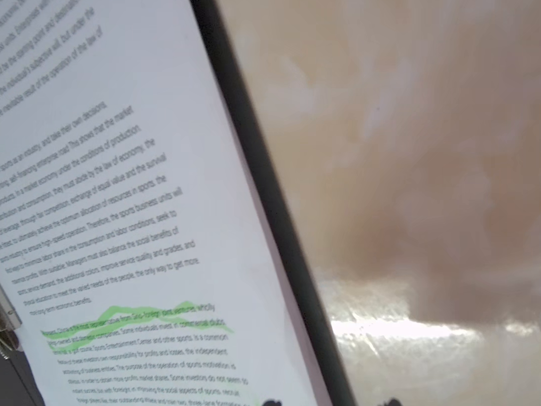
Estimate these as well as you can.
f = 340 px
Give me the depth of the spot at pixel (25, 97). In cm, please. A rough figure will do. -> 18 cm
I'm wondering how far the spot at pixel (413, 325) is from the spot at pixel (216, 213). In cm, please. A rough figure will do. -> 8 cm
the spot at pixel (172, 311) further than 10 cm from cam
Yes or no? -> Yes
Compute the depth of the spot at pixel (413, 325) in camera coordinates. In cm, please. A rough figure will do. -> 11 cm
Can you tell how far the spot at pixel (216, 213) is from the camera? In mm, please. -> 139 mm
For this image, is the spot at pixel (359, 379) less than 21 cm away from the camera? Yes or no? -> Yes
